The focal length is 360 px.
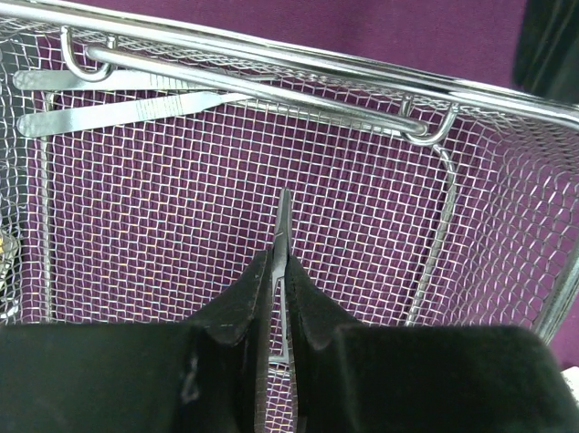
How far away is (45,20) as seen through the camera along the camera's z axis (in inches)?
4.11

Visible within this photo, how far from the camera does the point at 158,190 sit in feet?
0.62

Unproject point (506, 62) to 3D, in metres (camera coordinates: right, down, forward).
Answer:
(0.099, -0.070, 0.163)

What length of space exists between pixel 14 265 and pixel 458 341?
23.8 centimetres

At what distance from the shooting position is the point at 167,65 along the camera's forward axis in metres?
0.11

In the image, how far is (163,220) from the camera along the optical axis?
0.631 ft

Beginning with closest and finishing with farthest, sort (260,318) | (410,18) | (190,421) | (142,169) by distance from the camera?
(190,421)
(260,318)
(410,18)
(142,169)

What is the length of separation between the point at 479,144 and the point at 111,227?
19.5 cm

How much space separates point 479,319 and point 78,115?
217mm

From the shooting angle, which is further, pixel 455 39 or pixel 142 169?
pixel 142 169

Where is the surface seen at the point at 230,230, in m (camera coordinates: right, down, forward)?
(-0.032, 0.007, 0.192)

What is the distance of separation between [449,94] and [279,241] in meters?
0.08

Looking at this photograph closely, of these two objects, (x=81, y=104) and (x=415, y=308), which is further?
(x=415, y=308)

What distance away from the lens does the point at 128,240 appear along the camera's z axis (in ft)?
0.64

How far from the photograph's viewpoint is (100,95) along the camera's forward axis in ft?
0.57

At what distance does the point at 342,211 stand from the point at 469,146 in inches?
2.72

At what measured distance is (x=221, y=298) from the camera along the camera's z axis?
96 mm

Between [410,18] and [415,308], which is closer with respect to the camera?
[410,18]

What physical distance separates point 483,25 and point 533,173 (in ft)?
0.23

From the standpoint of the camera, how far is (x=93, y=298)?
0.682ft

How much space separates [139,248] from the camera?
0.20 m

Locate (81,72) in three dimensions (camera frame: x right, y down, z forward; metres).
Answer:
(-0.067, -0.046, 0.113)

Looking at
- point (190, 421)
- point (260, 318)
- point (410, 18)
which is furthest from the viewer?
point (410, 18)
